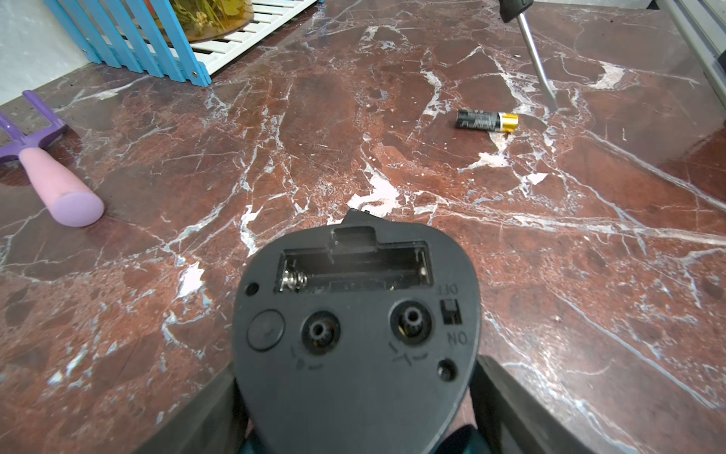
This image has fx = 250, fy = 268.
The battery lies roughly 21.6 centimeters from the fingertips.
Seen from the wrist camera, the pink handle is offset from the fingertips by 19.5 centimeters left.
